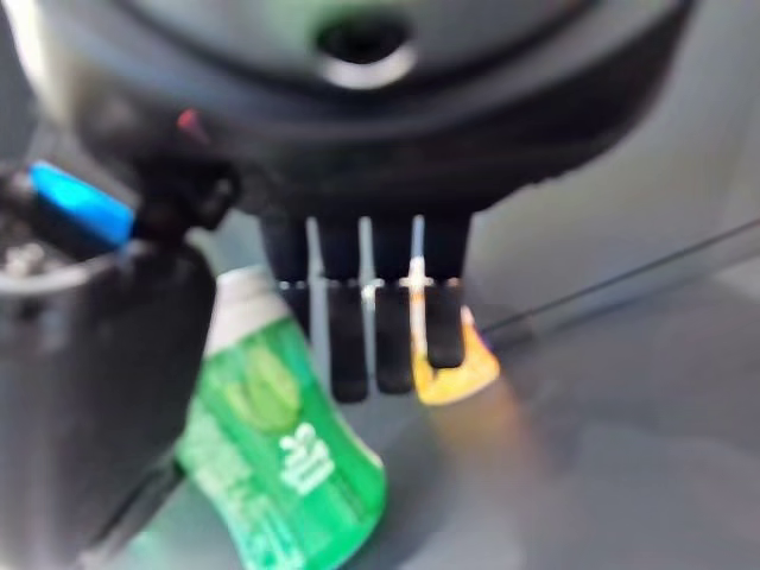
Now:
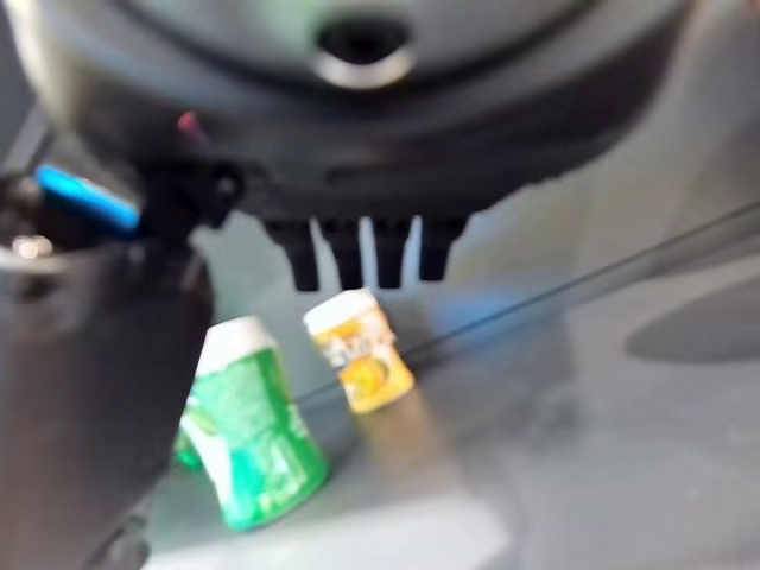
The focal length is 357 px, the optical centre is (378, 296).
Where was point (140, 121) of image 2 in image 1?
on the gripper
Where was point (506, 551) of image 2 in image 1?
out of view
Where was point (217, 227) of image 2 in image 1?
on the gripper
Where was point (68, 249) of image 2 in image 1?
on the gripper
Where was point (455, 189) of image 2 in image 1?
on the gripper
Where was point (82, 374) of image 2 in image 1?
on the gripper
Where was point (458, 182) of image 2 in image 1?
on the gripper
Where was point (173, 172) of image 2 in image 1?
on the gripper
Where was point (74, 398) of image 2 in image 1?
on the gripper
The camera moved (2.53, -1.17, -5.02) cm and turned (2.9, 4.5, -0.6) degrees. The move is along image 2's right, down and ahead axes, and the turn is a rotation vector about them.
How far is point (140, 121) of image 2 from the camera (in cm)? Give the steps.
In image 1: it moves with the camera, so can't triangulate
Estimated depth ≈ 4.5 cm
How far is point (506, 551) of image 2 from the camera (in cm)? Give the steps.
In image 1: out of view, so can't triangulate
Estimated depth ≈ 7.0 cm
